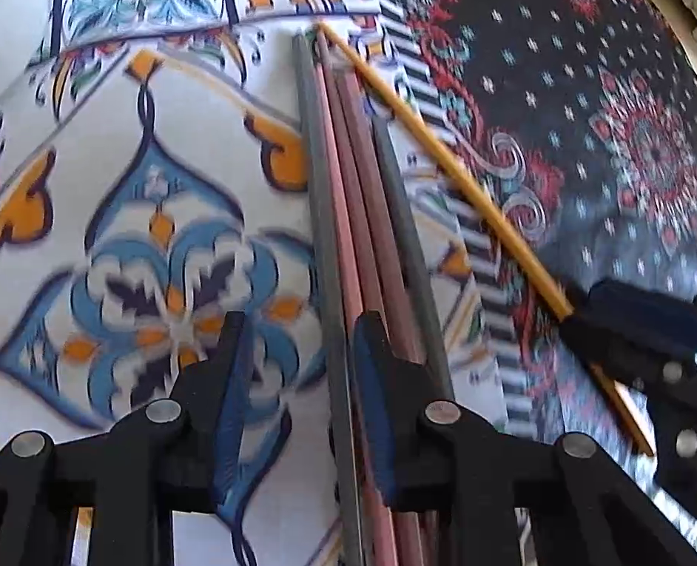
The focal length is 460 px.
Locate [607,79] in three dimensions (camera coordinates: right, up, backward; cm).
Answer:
(14.1, 10.0, -19.5)

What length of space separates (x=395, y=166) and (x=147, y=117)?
83 mm

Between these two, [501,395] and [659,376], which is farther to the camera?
[501,395]

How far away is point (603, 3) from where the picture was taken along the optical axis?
0.701ft

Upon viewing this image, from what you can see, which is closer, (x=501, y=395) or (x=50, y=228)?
(x=50, y=228)

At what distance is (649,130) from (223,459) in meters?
0.252

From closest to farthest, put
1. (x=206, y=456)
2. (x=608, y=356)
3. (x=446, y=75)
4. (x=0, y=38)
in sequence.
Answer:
(x=206, y=456) → (x=0, y=38) → (x=608, y=356) → (x=446, y=75)

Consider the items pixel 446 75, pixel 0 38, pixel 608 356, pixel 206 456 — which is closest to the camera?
pixel 206 456

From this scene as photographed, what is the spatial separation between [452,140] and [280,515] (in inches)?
5.48

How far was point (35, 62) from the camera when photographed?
0.118m

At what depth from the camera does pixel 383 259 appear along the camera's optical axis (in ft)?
0.456

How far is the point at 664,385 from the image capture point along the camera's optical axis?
11.3 centimetres

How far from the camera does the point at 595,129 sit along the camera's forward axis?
0.602 feet

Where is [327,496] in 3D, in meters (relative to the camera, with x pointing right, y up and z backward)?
(-0.005, -0.065, -0.128)

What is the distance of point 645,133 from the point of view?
0.200 metres

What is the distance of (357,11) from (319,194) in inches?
3.22

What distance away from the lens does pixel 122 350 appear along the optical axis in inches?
4.60

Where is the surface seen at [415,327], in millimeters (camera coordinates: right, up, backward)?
(21, -14, -140)

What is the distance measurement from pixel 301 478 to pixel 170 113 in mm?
120

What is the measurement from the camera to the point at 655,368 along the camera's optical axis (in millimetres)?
120

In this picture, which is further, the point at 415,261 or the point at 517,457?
the point at 415,261

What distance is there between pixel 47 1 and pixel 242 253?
0.407ft

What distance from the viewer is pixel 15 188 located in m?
0.111
